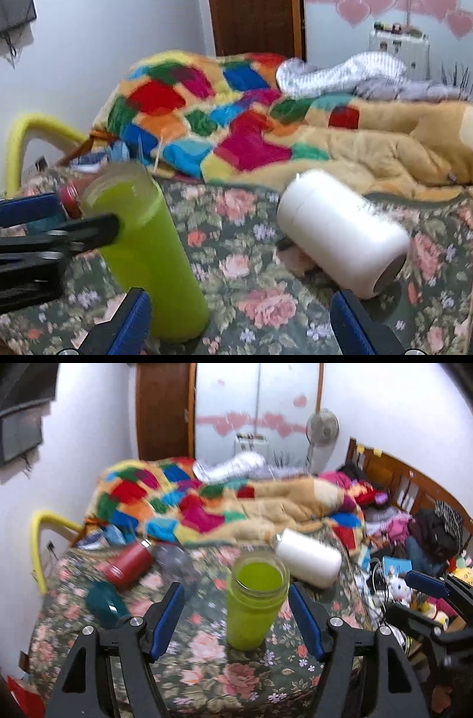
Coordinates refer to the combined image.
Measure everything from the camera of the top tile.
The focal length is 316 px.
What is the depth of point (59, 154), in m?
1.43
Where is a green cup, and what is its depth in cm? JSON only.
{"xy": [149, 256], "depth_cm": 20.7}
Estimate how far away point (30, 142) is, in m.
1.23
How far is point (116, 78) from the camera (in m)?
1.71
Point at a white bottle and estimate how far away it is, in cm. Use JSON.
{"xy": [342, 233], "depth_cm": 27.1}
